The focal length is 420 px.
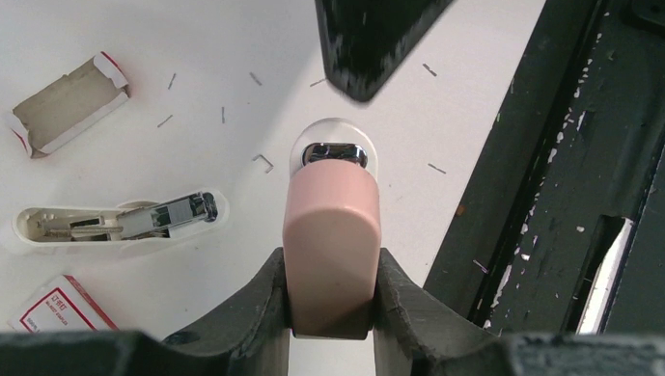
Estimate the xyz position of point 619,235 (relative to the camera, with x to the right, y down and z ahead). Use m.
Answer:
(0.172, 0.029, 0.244)

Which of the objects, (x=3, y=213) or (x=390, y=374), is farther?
(x=3, y=213)

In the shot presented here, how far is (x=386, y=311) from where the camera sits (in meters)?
0.095

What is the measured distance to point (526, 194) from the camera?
0.258 meters

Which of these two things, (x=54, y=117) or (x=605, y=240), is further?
(x=54, y=117)

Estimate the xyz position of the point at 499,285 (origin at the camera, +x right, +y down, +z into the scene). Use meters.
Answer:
(0.098, 0.058, 0.240)

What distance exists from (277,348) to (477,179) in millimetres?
204

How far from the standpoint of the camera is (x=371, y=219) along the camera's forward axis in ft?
0.282

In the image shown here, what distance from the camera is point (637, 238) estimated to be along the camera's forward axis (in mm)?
240

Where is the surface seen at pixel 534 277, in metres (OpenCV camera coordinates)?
(0.119, 0.053, 0.240)

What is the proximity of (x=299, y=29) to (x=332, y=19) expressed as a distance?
8.82 inches

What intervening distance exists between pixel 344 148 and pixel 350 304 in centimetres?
4.3

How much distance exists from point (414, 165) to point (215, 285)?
0.144m

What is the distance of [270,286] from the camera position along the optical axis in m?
0.104

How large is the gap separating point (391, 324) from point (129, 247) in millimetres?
221

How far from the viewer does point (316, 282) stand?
9.6cm

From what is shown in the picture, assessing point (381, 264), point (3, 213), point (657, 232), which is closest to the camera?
point (381, 264)

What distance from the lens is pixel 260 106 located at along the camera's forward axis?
283 millimetres

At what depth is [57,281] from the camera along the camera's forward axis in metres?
0.243

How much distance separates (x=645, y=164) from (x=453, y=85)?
129mm

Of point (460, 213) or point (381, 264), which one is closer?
point (381, 264)

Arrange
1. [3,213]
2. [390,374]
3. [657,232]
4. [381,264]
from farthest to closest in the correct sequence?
[3,213] > [657,232] > [381,264] > [390,374]

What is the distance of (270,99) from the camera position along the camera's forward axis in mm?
285
